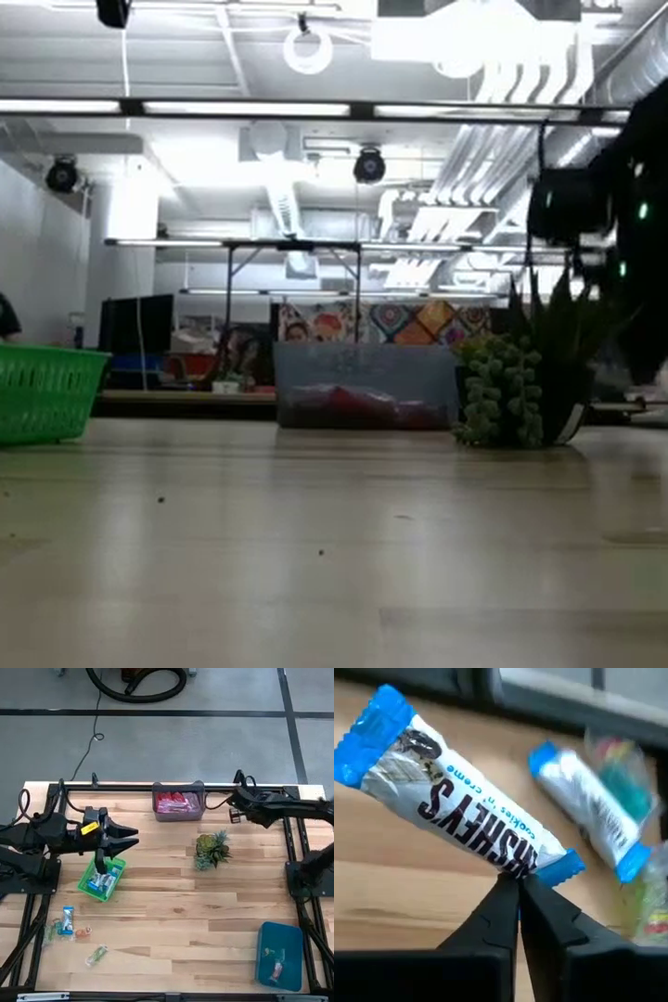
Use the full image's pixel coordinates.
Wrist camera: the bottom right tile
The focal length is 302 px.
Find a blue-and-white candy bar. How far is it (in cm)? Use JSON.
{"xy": [450, 802], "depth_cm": 9.2}
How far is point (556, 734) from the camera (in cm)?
19.3
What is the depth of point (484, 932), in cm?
6.4
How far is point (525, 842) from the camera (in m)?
0.101
